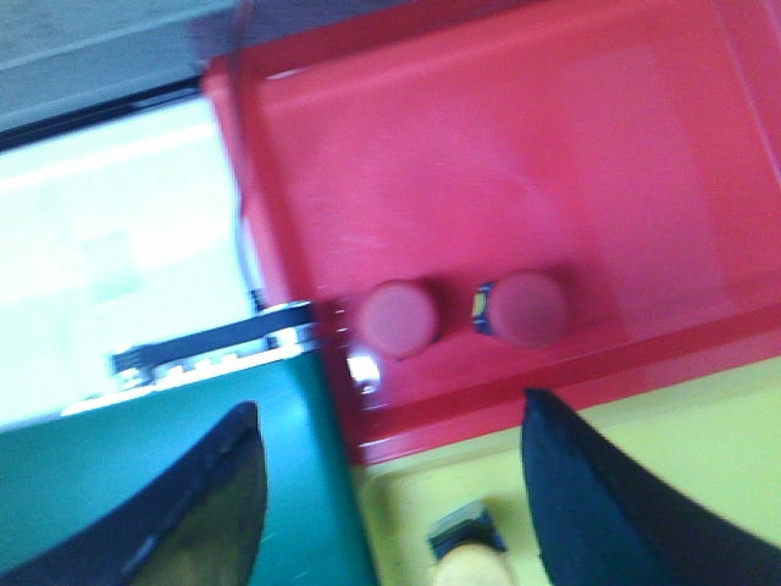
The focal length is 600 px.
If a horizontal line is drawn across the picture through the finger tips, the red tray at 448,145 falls above it.
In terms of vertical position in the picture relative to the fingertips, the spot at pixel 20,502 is further down.
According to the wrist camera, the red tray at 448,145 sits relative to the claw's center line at 1.8 cm up.
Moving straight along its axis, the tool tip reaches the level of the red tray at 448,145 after 27.5 cm.
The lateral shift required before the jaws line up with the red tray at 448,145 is 3.3 cm to the right.
